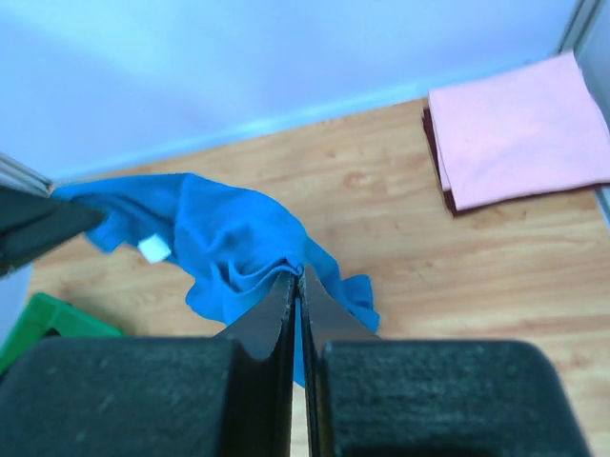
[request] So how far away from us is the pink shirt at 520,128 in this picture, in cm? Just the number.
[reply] 58.3
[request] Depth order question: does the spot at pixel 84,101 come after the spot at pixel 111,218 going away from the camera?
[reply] yes
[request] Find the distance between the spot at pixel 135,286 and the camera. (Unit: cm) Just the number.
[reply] 73.5
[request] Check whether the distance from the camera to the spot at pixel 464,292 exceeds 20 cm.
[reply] yes
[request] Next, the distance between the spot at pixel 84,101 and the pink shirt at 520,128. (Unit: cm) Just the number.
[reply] 78.6
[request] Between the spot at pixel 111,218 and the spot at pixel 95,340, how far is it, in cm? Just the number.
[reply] 30.8
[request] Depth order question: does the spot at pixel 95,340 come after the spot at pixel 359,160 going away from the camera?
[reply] no
